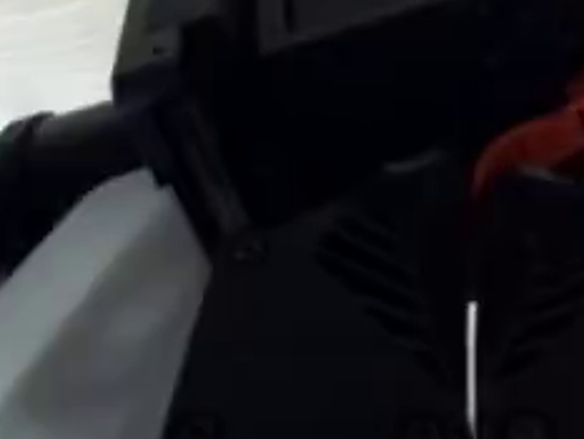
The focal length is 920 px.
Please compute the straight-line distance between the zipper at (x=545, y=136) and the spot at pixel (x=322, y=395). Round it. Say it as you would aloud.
Ten centimetres
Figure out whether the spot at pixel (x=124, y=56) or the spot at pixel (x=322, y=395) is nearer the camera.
The spot at pixel (x=322, y=395)
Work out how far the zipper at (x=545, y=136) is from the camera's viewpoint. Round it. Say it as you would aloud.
Twenty centimetres
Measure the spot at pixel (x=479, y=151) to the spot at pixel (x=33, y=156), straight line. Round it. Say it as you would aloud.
Nine centimetres
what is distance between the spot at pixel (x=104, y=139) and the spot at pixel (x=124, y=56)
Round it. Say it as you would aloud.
Two centimetres
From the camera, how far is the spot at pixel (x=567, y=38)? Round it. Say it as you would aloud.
Nineteen centimetres
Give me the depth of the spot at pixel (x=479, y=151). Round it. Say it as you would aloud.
Twenty centimetres
